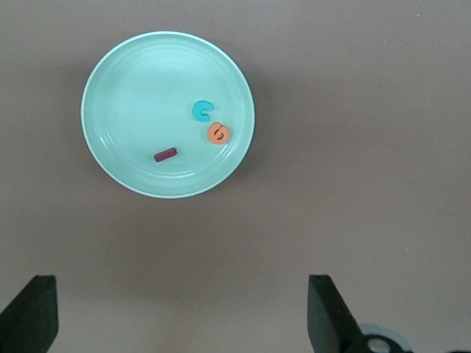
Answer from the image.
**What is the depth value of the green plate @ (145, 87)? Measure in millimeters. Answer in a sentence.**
The picture puts the green plate @ (145, 87) at a depth of 500 mm.

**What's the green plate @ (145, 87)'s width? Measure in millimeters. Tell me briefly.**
The width of the green plate @ (145, 87) is 196 mm.

